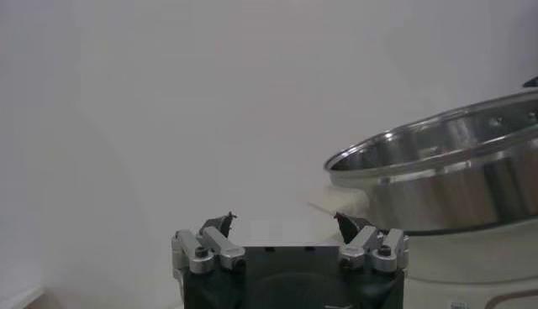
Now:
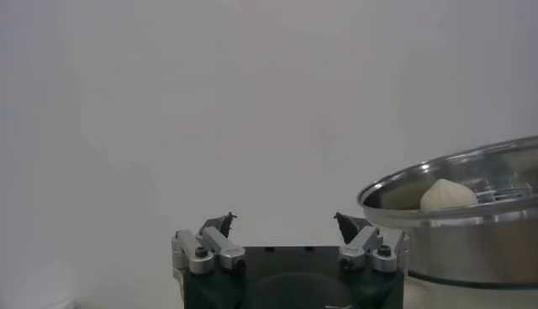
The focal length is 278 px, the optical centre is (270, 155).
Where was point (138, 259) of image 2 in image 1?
[109, 244]
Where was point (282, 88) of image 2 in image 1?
[251, 64]
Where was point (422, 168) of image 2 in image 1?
[386, 136]
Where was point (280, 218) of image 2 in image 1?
[253, 194]
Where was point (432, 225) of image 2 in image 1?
[391, 181]
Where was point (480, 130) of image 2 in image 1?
[441, 102]
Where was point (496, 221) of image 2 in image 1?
[446, 172]
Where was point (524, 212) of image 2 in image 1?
[469, 161]
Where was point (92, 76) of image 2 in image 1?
[44, 53]
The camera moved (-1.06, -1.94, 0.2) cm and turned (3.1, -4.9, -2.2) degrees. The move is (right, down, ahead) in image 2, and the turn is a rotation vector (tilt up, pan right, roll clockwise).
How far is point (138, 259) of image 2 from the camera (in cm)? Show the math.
Match in image 1: (109, 244)
Lens distortion: small
With the camera's turn undone = (109, 244) rotated by (-3.1, 4.9, 2.2) degrees = (133, 251)
Shift in y = 251 - 259 = -8 px, too small to triangulate
Depth: about 61.2 cm
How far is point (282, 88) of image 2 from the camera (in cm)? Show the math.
Match in image 1: (251, 64)
Lens distortion: small
With the camera's turn undone = (251, 64) rotated by (-3.1, 4.9, 2.2) degrees = (278, 80)
Shift in y = 80 - 88 = -8 px, too small to triangulate
Depth: about 63.5 cm
